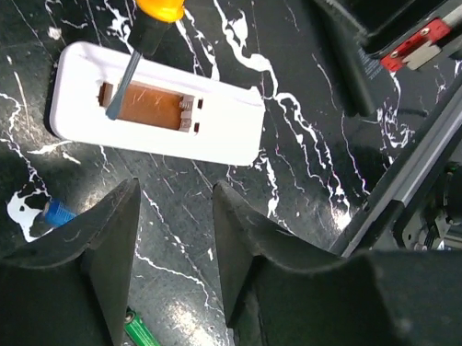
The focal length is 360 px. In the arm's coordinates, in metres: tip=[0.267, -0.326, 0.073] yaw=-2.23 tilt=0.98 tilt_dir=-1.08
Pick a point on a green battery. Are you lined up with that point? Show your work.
Green battery: at (135, 328)
Going straight down, the gripper lands at: (116, 175)
Gap right in the image: about 0.010 m
Gap up in the image: about -0.087 m
Image right, in the arm's axes = (cos(yaw), sin(yaw)) = (cos(-2.23), sin(-2.23)) = (-0.612, -0.790)
Image up, in the arm's axes = (-sin(yaw), cos(yaw)) = (0.790, -0.612)
Move = gap right * image right + gap up * image up = 0.010 * (-0.612, -0.790) + (-0.087) * (0.790, -0.612) = (-0.075, 0.045) m
New position = tip + move = (0.267, -0.326) + (-0.075, 0.045) = (0.192, -0.281) m
Length of the move = sqrt((-0.075)^2 + 0.045^2) = 0.087 m
Lined up (within 0.02 m)? 0.087 >= 0.02, so no
